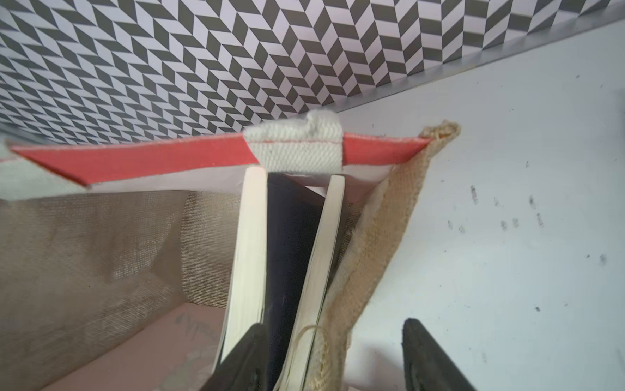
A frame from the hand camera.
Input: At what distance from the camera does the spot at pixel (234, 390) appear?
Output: Measured from the camera, the spot at pixel (234, 390) is 6.8 centimetres away.
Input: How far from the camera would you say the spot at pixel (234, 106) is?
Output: Relative to the camera, the spot at pixel (234, 106) sits at a depth of 43.4 centimetres.
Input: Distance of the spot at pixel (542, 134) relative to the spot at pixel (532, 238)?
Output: As the crow flies, the spot at pixel (532, 238) to the spot at pixel (542, 134) is 11.2 centimetres.
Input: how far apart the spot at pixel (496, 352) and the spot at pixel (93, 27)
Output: The real-world distance between the spot at pixel (496, 352) and the spot at pixel (93, 27) is approximately 59.2 centimetres.
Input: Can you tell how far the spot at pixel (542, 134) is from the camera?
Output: The photo places the spot at pixel (542, 134) at a depth of 26.6 centimetres.
